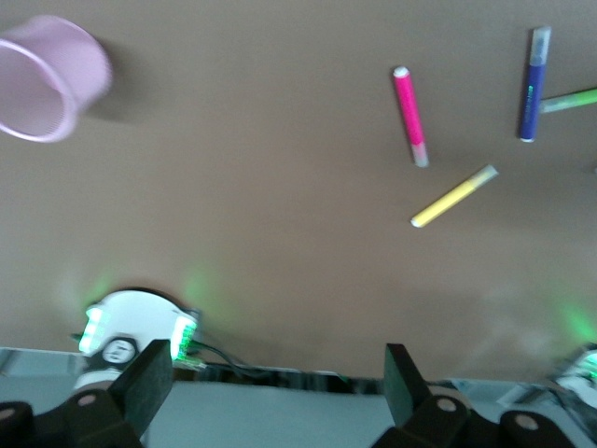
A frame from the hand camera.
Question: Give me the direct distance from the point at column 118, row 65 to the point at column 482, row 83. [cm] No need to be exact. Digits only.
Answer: 41

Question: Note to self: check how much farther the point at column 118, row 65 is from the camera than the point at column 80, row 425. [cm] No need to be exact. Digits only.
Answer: 30

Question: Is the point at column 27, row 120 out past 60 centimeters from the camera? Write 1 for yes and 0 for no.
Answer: 0

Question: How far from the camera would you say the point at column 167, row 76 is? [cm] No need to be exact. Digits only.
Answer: 40

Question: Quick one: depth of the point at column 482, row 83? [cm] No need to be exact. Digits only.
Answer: 41

